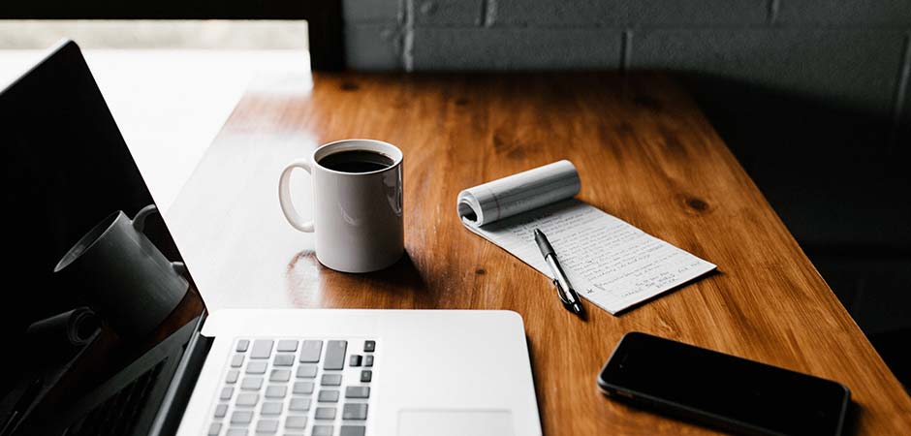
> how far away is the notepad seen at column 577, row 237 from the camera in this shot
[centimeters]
116.8 cm.
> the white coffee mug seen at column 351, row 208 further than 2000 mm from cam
No.
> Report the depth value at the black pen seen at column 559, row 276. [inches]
43.0 in.
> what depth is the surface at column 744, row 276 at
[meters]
1.107 m.
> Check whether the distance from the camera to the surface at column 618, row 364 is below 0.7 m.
No.
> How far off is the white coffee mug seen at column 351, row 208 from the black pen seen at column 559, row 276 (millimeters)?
188 mm.
